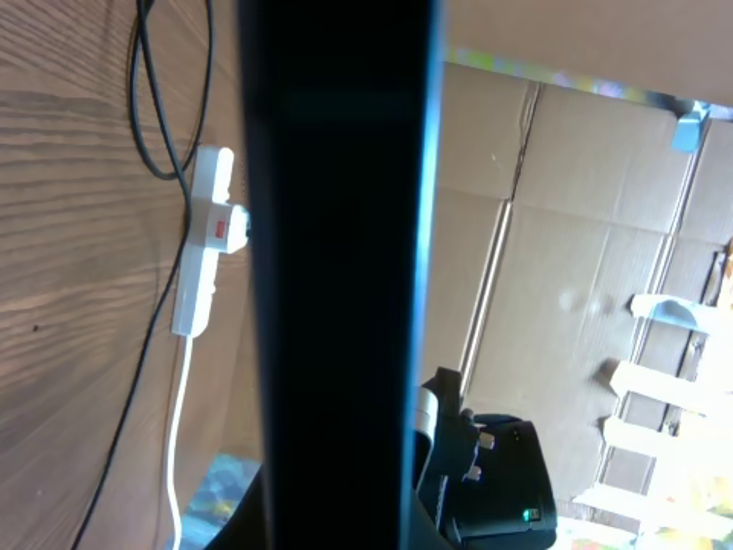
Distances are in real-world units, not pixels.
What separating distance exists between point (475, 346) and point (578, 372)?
20.3 centimetres

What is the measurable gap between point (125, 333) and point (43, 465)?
12.1cm

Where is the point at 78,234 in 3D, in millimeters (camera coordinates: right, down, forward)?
(-185, -26, 307)

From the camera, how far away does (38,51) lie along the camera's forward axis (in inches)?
9.38

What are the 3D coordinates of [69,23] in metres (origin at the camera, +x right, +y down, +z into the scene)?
(-0.161, -0.136, 0.259)

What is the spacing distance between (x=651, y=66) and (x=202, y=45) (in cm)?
64.7

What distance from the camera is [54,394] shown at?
31.4 centimetres

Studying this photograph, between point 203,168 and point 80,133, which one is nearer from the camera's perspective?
point 80,133

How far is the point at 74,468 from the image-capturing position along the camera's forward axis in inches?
14.21

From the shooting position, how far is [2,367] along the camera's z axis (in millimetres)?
257

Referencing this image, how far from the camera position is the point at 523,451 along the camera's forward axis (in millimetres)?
259

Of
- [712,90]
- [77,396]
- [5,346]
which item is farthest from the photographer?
[712,90]

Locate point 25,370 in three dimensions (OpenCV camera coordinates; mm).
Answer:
(-199, 56, 277)

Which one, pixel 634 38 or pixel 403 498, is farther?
pixel 634 38

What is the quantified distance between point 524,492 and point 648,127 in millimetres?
849

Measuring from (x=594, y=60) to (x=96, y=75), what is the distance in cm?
72.4

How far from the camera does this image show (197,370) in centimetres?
65.3

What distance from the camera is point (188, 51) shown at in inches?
16.63

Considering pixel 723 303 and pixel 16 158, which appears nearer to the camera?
pixel 16 158

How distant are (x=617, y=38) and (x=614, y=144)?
0.863 ft

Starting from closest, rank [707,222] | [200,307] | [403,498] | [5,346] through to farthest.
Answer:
[403,498]
[5,346]
[200,307]
[707,222]

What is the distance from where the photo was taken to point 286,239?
0.165 ft

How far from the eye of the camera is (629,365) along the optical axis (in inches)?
38.03
